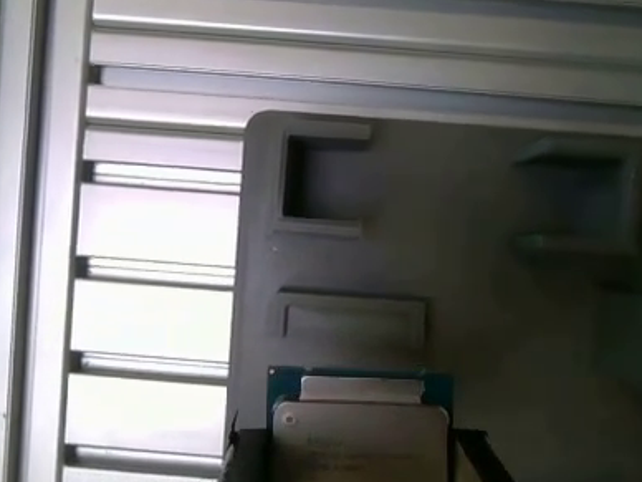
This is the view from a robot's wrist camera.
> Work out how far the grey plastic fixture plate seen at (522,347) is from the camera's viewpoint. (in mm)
263 mm.
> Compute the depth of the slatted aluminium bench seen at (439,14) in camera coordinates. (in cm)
Somewhere near 26.8 cm.
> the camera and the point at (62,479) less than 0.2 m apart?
No
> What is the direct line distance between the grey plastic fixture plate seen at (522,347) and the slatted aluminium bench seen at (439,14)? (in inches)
Just about 5.5 in.
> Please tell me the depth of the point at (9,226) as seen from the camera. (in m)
Looks like 0.267 m.
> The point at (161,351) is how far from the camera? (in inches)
10.6 in or so.
